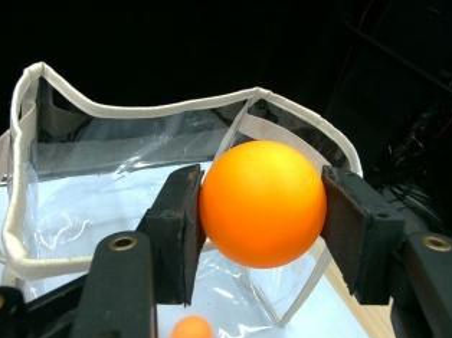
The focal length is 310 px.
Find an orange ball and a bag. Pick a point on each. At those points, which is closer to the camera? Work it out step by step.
Orange ball: pixel (192, 331), depth ≈ 29.1 cm
Bag: pixel (66, 207), depth ≈ 39.3 cm
Depths: 29.1 < 39.3
Answer: orange ball
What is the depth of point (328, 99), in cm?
143.5
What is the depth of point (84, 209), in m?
0.40
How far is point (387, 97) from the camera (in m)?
1.35
